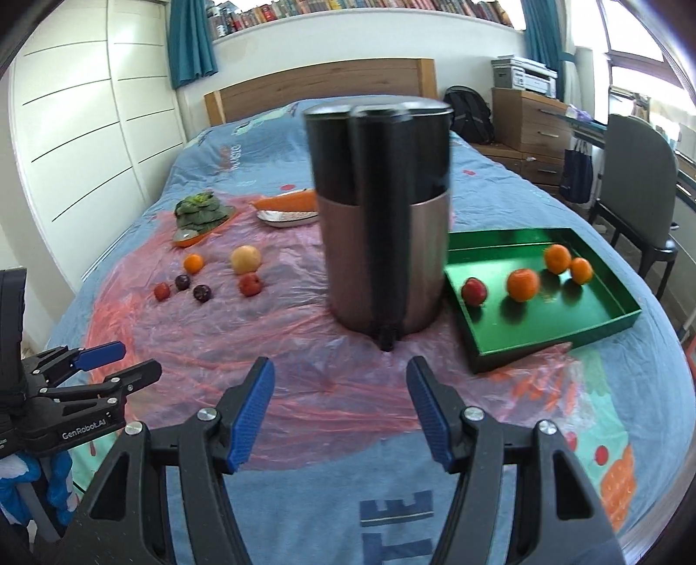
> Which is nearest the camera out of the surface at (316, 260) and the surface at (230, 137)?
The surface at (316, 260)
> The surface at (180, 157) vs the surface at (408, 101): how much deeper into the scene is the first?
960mm
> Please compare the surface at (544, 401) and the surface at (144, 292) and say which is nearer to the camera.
The surface at (544, 401)
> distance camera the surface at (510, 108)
1147mm
